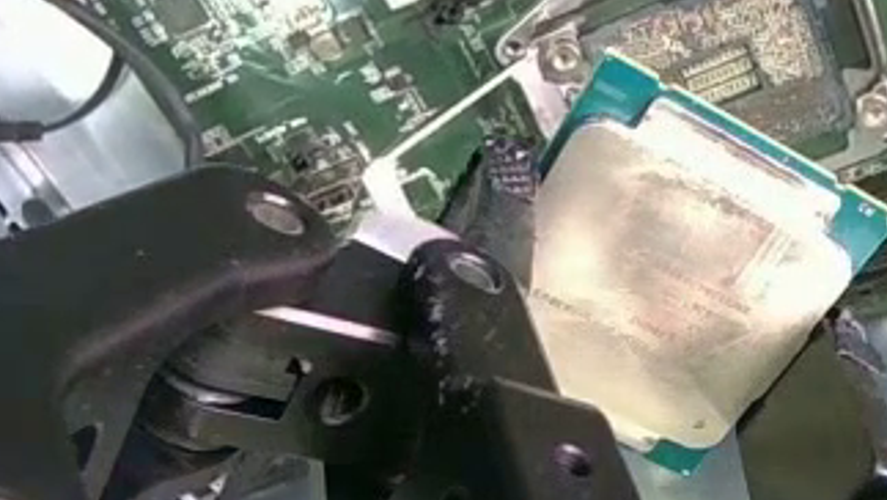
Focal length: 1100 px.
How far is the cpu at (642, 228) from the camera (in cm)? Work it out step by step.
Real size ≈ 4.4 cm
Opposite edges: (546, 148), (795, 356)
Apparent size = √((795 − 546)² + (356 − 148)²) = 324 px
Distance = focal length × real size ÷ apparent size = 1100 × 4.4 ÷ 324 = 14.9 cm
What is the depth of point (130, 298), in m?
0.084
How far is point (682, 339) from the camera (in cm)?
15.0
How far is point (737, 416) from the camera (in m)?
0.157
